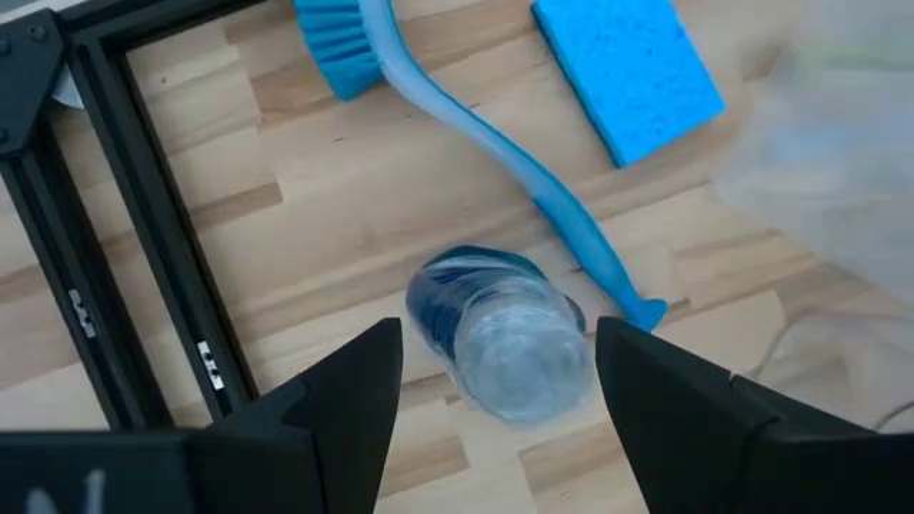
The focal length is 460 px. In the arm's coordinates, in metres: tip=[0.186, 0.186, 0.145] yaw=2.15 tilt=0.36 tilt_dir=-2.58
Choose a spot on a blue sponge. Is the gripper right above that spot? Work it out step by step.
Blue sponge: at (636, 73)
Where the gripper would land: (503, 341)
Error right in the picture ≈ 0.085 m
Error up in the picture ≈ 0.120 m
Picture right, in the arm's axes = (cos(yaw), sin(yaw)) = (cos(2.15), sin(2.15)) = (-0.547, 0.837)
Picture up, in the arm's axes = (-sin(yaw), cos(yaw)) = (-0.837, -0.547)
Move = error right × picture right + error up × picture up = 0.085 × (-0.547, 0.837) + 0.120 × (-0.837, -0.547) = (-0.147, 0.006) m
Goal = tip + move = (0.186, 0.186) + (-0.147, 0.006) = (0.039, 0.192) m
Distance to move = √((-0.147)² + 0.006²) = 0.147 m
Lined up (within 0.02 m)? 0.147 ≥ 0.02, so no
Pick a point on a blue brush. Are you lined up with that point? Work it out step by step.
Blue brush: at (360, 52)
Where the gripper would land: (503, 341)
Error right in the picture ≈ -0.060 m
Error up in the picture ≈ 0.127 m
Picture right, in the arm's axes = (cos(yaw), sin(yaw)) = (cos(2.15), sin(2.15)) = (-0.547, 0.837)
Picture up, in the arm's axes = (-sin(yaw), cos(yaw)) = (-0.837, -0.547)
Move = error right × picture right + error up × picture up = -0.060 × (-0.547, 0.837) + 0.127 × (-0.837, -0.547) = (-0.073, -0.120) m
Goal = tip + move = (0.186, 0.186) + (-0.073, -0.120) = (0.113, 0.066) m
Distance to move = √((-0.073)² + (-0.120)²) = 0.140 m
Lined up (within 0.02 m)? 0.140 ≥ 0.02, so no
